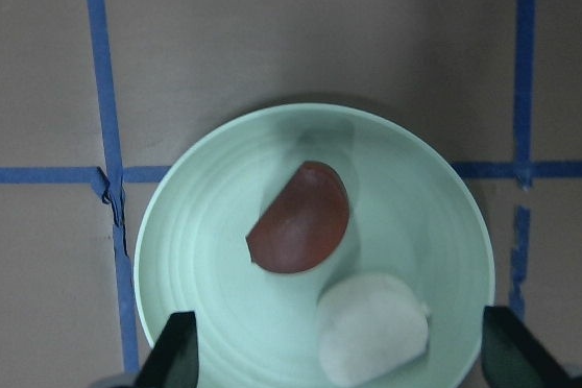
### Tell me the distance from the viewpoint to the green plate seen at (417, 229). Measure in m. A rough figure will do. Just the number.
0.28

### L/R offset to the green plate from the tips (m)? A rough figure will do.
0.06 right

